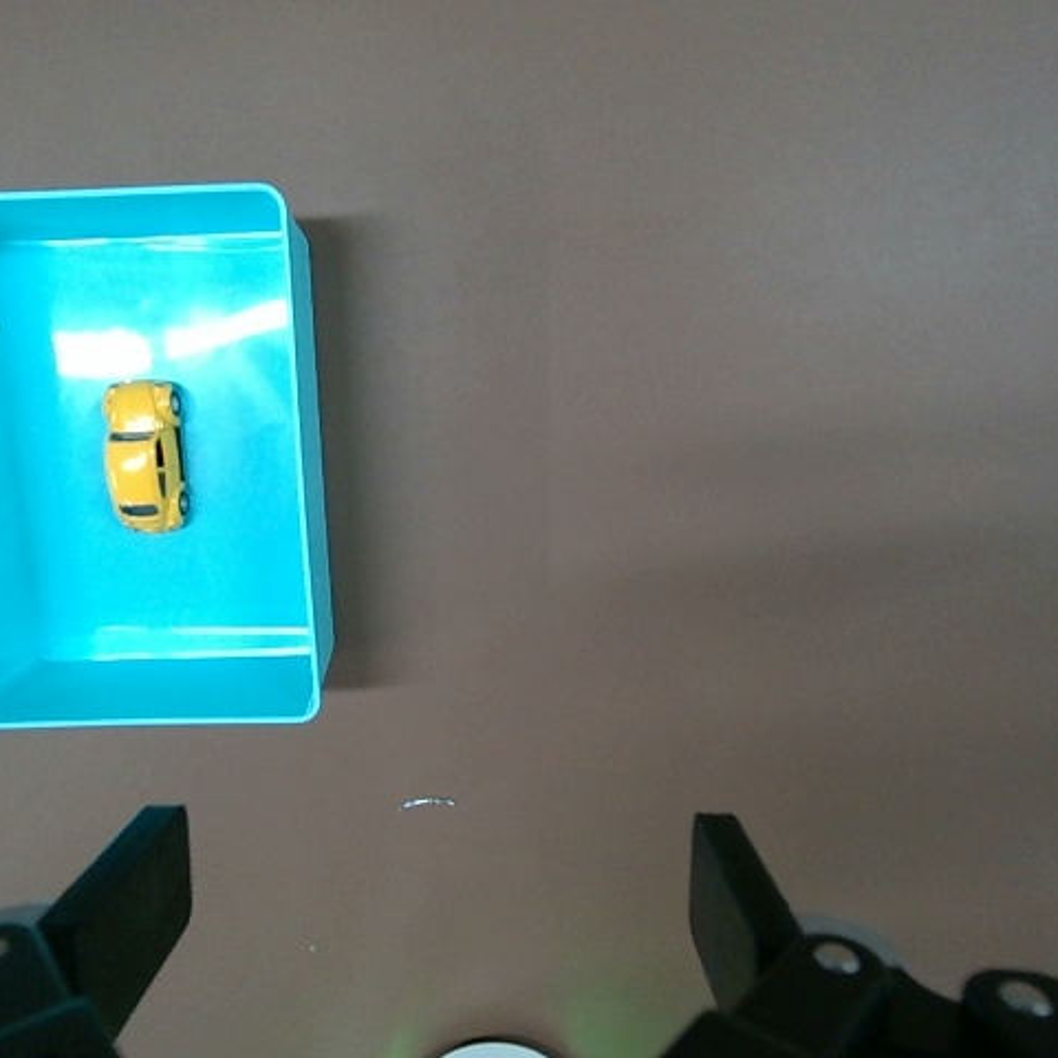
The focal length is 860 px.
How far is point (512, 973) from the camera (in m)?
0.69
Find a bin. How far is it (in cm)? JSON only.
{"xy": [73, 201], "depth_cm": 48.4}
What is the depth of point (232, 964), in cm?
68.4
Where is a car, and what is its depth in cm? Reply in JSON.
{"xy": [146, 457], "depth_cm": 56.6}
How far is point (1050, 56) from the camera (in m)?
0.56
